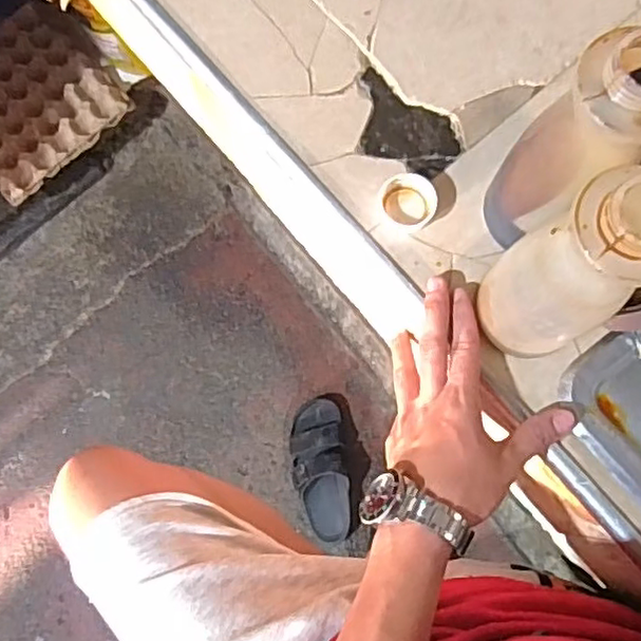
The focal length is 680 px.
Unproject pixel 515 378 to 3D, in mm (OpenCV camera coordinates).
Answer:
(137, 44, 481)

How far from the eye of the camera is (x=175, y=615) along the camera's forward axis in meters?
0.50

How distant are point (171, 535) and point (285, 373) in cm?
83.2

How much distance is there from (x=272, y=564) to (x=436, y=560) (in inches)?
7.32

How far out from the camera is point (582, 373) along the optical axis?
1.574ft

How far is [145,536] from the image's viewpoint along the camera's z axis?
53.5 cm

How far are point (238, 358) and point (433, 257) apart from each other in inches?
35.73

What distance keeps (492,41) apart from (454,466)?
32.6 cm

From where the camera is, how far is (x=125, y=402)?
4.394ft

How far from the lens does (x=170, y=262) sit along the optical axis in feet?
4.59

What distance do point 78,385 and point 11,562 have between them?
37.0cm

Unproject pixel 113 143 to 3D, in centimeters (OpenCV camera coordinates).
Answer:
(-41.7, -34.7, 137.0)

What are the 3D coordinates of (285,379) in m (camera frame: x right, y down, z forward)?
(-0.073, 0.128, 1.367)

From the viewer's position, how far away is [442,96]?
0.53 m

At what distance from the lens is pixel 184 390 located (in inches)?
52.87

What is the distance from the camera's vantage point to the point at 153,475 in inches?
23.51

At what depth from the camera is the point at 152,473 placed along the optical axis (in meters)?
0.60
